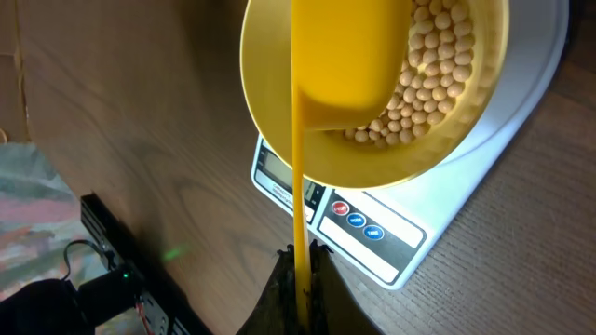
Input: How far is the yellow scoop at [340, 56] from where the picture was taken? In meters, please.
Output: 0.093
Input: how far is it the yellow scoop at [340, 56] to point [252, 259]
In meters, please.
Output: 0.268
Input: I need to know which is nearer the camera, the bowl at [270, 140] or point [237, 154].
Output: bowl at [270, 140]
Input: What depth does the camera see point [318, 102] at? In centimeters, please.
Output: 9.6
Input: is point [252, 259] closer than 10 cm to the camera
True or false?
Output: false
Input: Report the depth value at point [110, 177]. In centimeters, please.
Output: 49.4
